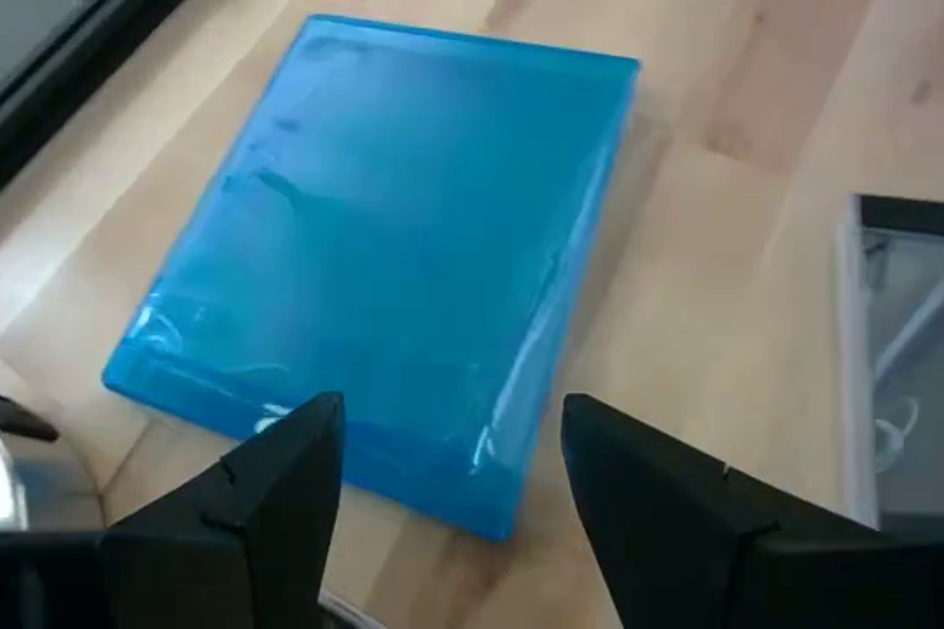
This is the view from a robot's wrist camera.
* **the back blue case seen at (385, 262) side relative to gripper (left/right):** left
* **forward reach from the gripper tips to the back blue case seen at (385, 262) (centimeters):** 8.4
